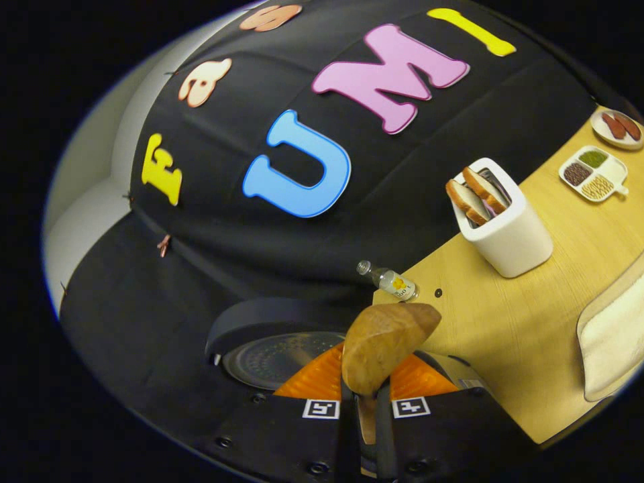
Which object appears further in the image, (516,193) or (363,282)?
(363,282)

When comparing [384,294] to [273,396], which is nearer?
[273,396]

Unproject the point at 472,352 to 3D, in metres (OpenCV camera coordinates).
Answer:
(0.277, 0.246, 0.284)

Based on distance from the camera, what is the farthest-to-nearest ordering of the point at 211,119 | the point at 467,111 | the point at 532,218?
1. the point at 211,119
2. the point at 467,111
3. the point at 532,218

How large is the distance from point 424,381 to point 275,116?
2.232 feet

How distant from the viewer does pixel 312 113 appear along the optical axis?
1.551 ft

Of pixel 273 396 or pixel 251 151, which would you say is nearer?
pixel 273 396

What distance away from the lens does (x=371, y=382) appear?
80 mm

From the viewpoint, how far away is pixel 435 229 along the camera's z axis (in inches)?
24.03

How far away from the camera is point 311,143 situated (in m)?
0.525

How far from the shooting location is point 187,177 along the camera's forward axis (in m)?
0.620

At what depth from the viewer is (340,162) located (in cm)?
53.9

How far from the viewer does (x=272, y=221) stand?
674mm

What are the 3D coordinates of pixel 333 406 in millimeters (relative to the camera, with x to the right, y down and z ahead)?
(0, 74, 61)

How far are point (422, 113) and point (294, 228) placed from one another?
1.738 ft

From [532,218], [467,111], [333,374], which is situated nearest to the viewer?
[333,374]

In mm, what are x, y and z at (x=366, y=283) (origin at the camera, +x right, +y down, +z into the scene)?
(158, 172, 751)

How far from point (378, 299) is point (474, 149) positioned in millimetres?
627

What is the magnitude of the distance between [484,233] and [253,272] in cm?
71.5

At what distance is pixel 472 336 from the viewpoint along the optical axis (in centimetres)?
31.1

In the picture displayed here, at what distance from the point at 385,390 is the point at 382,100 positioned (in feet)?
1.946

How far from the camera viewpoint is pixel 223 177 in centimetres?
62.0

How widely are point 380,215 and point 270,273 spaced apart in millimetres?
438
